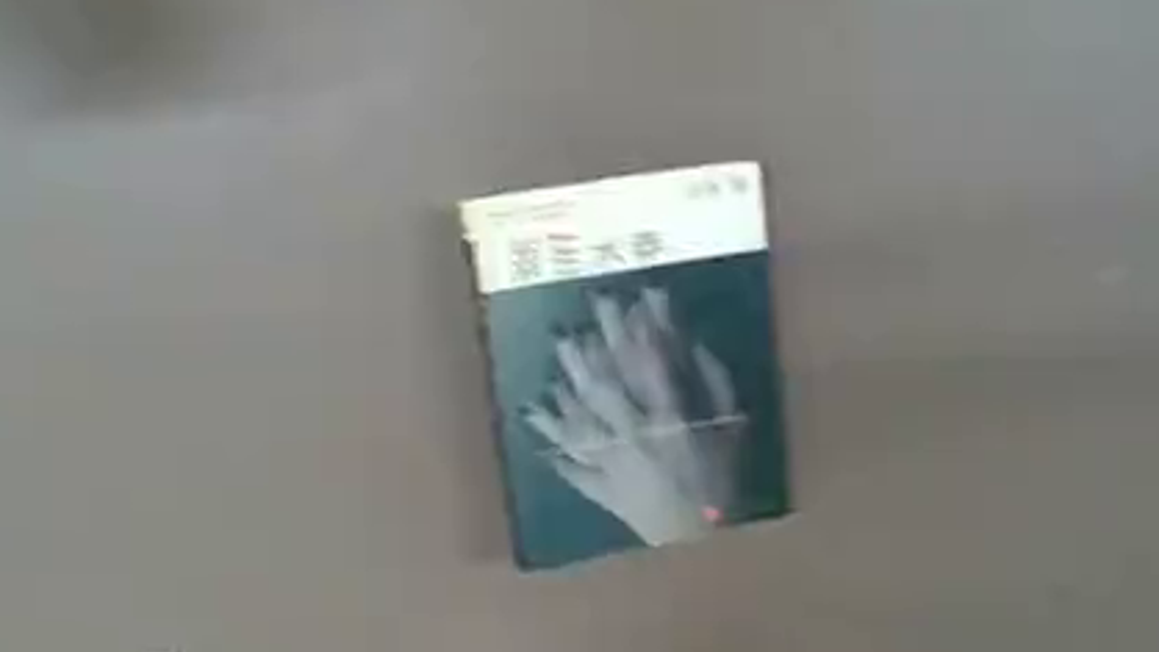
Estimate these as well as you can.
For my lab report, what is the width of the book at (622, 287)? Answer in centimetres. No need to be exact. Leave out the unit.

16

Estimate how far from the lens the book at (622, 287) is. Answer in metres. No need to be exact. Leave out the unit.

0.59

